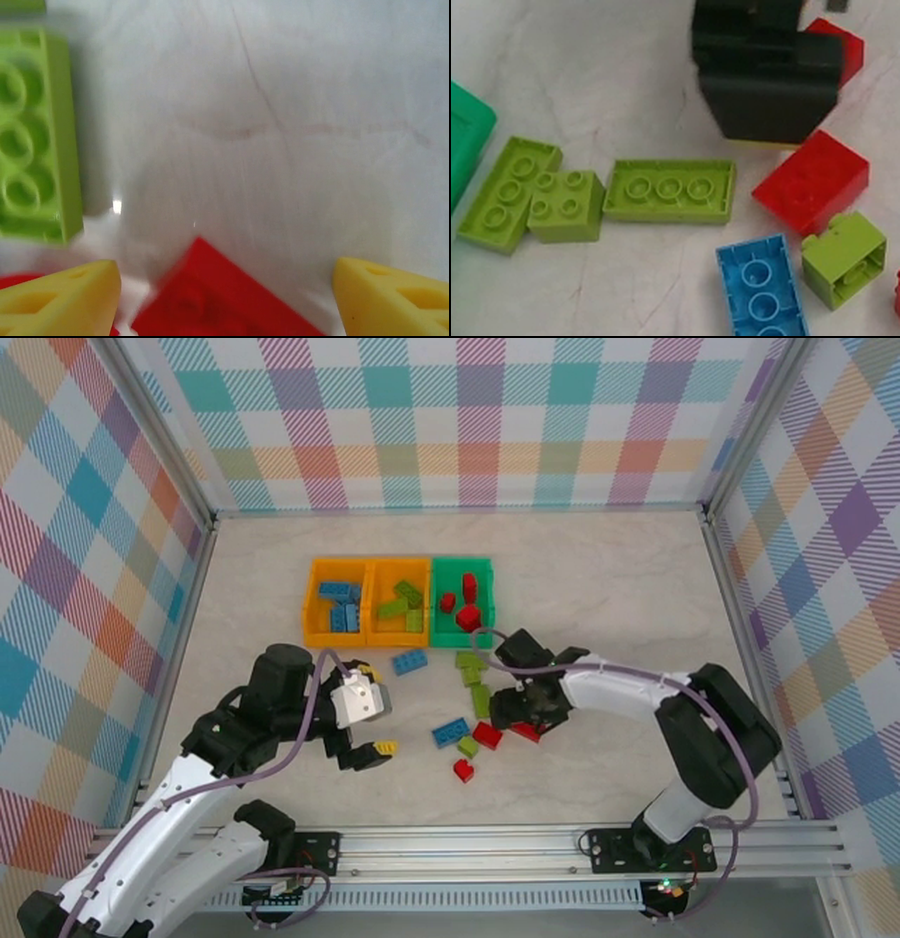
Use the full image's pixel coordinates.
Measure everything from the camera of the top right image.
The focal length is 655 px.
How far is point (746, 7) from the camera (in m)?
0.251
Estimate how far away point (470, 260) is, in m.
0.344
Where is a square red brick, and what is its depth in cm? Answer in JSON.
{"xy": [812, 180], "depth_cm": 30.2}
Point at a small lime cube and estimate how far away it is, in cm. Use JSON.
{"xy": [844, 258], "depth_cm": 27.1}
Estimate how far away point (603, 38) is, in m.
0.402
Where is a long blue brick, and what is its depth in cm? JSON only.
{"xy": [765, 314], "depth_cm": 28.1}
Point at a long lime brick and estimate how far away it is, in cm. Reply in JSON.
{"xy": [669, 190], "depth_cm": 33.2}
